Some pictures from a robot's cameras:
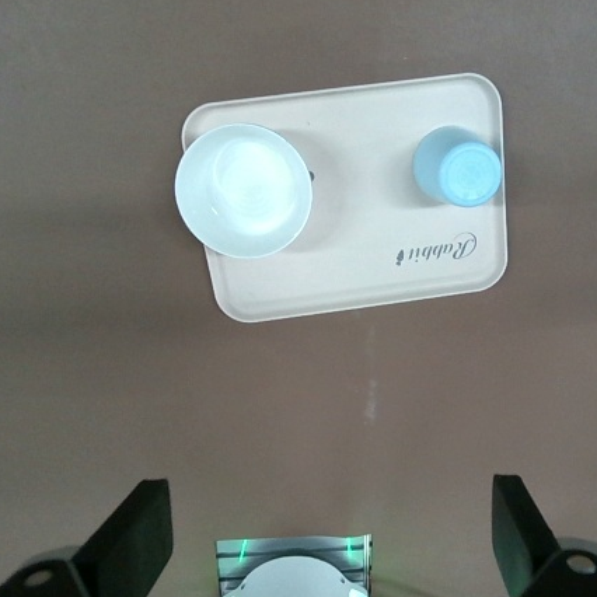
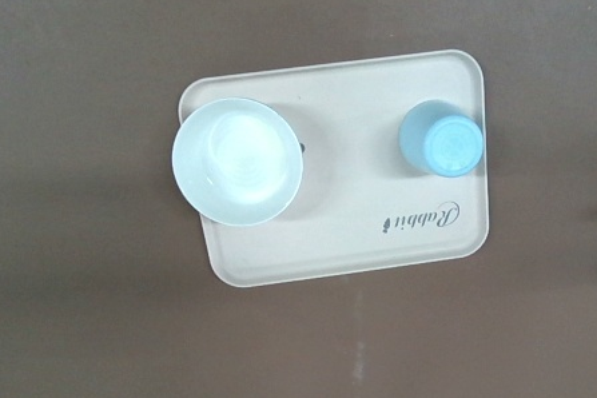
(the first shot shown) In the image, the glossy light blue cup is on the right.
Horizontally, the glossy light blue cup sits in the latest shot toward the right.
